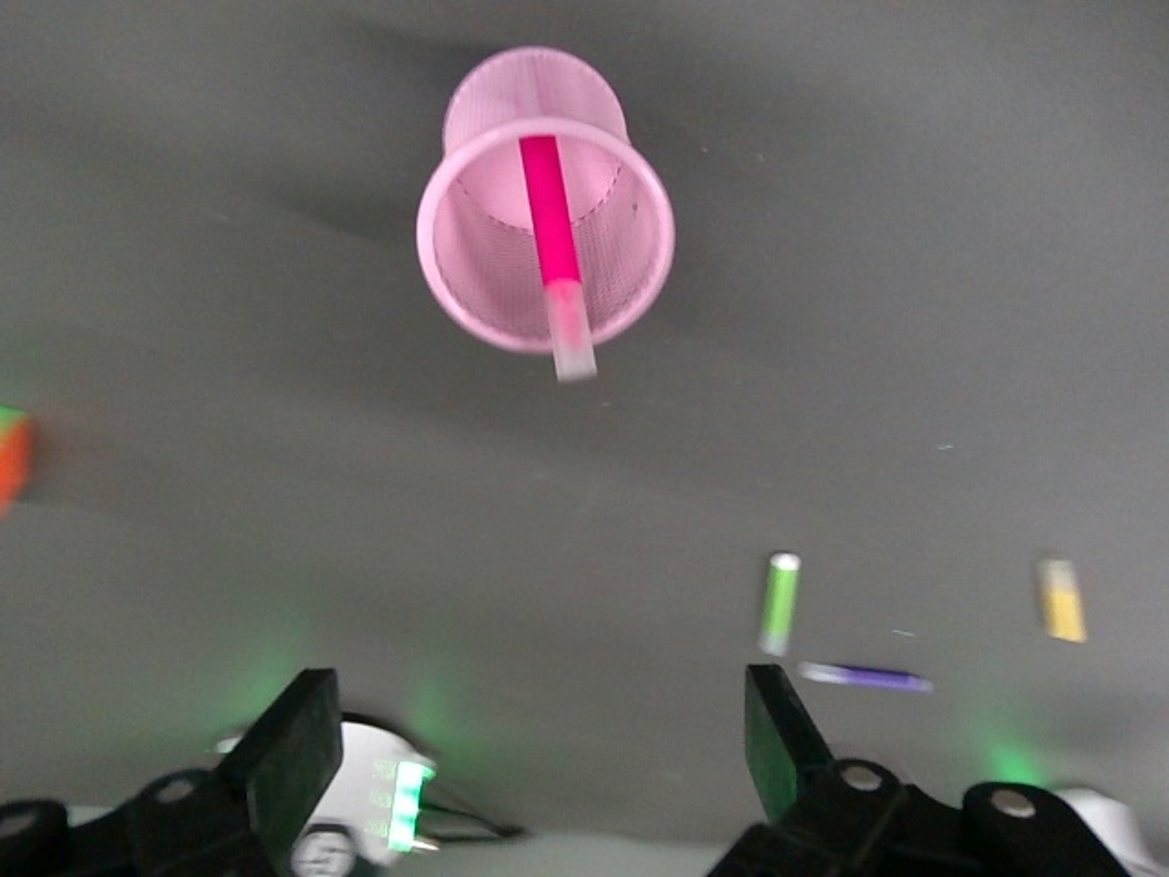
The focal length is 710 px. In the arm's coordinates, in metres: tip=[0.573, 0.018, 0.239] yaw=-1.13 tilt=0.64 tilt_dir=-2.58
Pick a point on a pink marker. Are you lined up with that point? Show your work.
Pink marker: pixel (574, 357)
Where the gripper would land, going straight down: (525, 349)
Gap right in the picture ≈ 0.019 m
Gap up in the picture ≈ 0.002 m
Picture right, in the arm's axes = (cos(yaw), sin(yaw)) = (cos(-1.13), sin(-1.13)) = (0.427, -0.904)
Picture up, in the arm's axes = (-sin(yaw), cos(yaw)) = (0.904, 0.427)
Move = gap right · picture right + gap up · picture up = 0.019 · (0.427, -0.904) + 0.002 · (0.904, 0.427) = (0.010, -0.016) m
New position = tip + move = (0.573, 0.018) + (0.010, -0.016) = (0.583, 0.002) m
Distance to move = √(0.010² + (-0.016)²) = 0.019 m
Lined up (within 0.02 m)? 0.019 < 0.02, so yes
